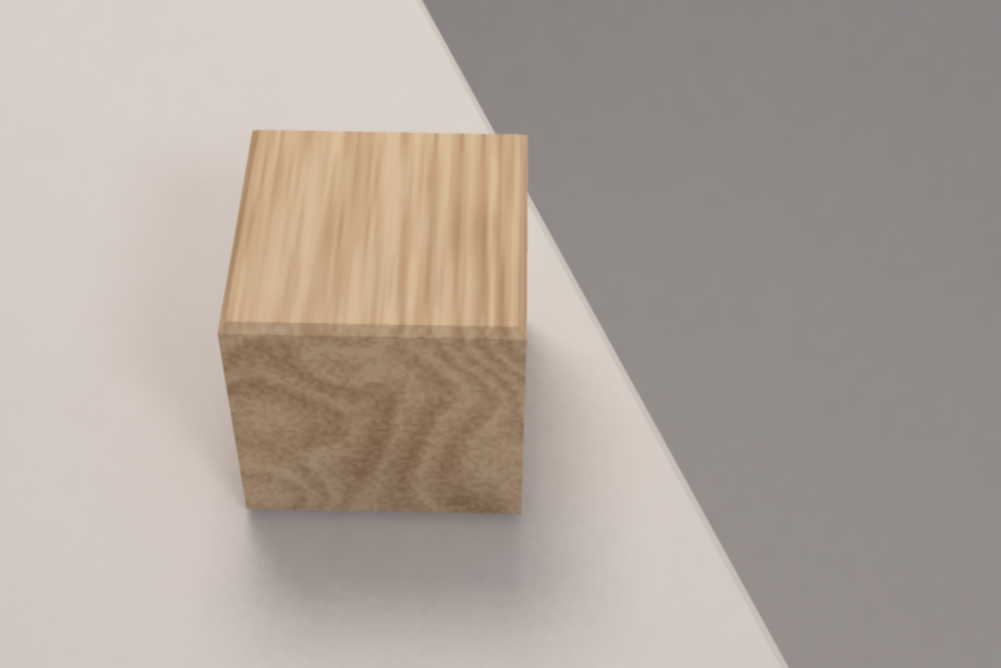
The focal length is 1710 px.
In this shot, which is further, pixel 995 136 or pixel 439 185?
pixel 995 136

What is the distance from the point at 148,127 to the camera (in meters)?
0.37

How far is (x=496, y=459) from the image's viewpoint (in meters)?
0.29

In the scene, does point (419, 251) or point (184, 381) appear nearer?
point (419, 251)

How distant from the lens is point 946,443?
4.978ft

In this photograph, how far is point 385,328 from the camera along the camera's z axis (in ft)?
0.88

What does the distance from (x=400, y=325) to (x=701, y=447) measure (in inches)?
49.68

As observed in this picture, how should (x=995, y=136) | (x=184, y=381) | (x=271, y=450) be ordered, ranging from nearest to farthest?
1. (x=271, y=450)
2. (x=184, y=381)
3. (x=995, y=136)

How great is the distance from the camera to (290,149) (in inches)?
11.66

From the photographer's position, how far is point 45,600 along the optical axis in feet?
0.95

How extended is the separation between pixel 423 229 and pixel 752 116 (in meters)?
1.57

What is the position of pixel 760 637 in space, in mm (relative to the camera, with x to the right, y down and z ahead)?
(44, 51, 287)

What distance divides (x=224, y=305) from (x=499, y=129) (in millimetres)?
1541

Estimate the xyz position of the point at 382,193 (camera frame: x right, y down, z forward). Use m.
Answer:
(-0.020, -0.024, 0.289)

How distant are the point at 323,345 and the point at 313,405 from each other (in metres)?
0.01

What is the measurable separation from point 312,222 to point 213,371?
55mm

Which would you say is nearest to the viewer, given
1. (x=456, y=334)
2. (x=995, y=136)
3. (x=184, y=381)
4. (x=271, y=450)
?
(x=456, y=334)

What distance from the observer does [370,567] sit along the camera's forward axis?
29.6 cm

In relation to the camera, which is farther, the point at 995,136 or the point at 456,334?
the point at 995,136

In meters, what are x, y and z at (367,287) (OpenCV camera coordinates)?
(-0.021, -0.007, 0.274)

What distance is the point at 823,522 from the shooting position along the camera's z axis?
1.46 meters

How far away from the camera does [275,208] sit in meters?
0.29

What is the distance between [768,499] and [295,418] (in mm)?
1226
